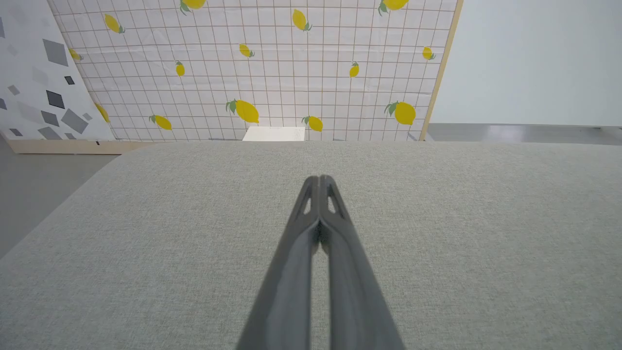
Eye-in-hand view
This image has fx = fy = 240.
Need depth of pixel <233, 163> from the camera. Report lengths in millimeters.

About 369 millimeters

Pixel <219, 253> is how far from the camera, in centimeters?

About 23.3 centimeters

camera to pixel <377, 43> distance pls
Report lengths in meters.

About 0.763 meters

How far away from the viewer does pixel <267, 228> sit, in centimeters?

About 25.7 centimeters

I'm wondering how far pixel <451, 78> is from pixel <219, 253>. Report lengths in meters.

About 1.122 meters

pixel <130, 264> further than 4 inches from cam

Yes

